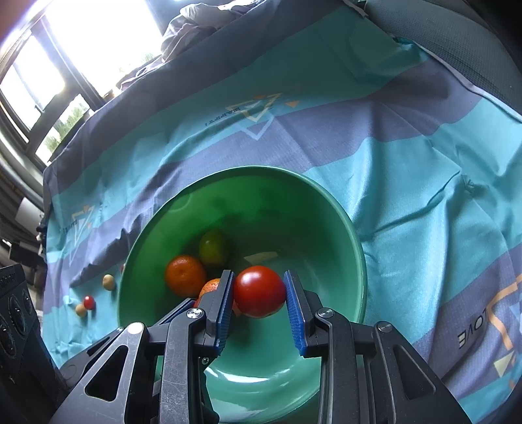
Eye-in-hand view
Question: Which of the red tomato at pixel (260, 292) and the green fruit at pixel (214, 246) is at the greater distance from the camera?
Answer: the green fruit

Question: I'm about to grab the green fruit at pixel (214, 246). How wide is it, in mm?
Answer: 33 mm

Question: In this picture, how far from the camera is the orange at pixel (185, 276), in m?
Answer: 0.186 m

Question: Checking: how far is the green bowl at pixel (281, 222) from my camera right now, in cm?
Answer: 20.3 cm

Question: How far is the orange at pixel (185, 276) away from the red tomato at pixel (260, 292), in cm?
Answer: 10.9 cm

